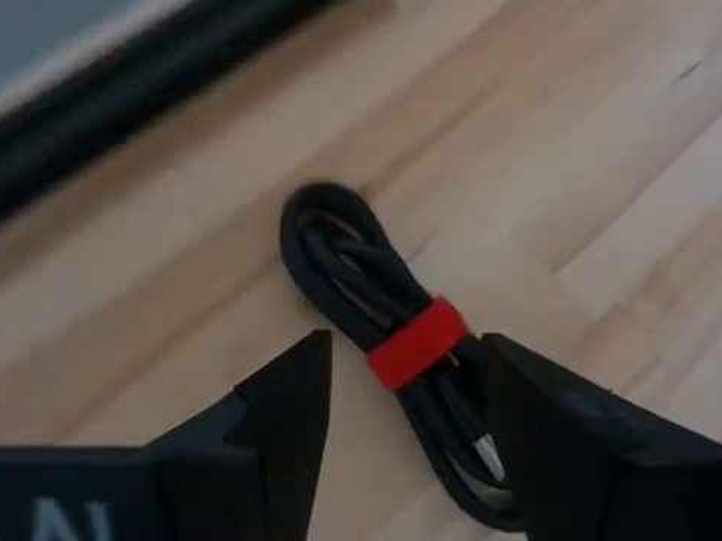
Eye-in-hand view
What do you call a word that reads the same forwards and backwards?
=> It is called a palindrome.
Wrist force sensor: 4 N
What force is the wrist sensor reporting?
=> 4 N
Looking at this photo, what's the depth of the spot at (328,341), in centimetres?
=> 10.0
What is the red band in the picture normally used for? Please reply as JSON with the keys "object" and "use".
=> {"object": "red band", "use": "keeping a coiled cable bundled together"}
How far off is the spot at (534,139) from the black frame rail located at (68,105), in centimetres?
=> 16.0
What is the distance between the camera and the black frame rail located at (68,105), in centimetres?
=> 15.0
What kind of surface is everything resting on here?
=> A light wooden surface
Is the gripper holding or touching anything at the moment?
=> Its jaws are on either side of a bundled black cable, and the right one seems to be touching or overlapping it, but it isn't clear whether the cable is gripped.
